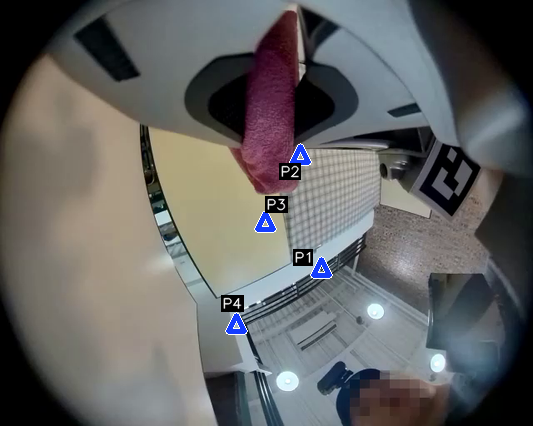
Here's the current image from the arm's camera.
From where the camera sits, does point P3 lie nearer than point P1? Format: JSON {"answer": true}
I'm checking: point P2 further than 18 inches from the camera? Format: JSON {"answer": true}
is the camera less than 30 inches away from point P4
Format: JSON {"answer": false}
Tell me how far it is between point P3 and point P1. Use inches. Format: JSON {"answer_in": 101.1}
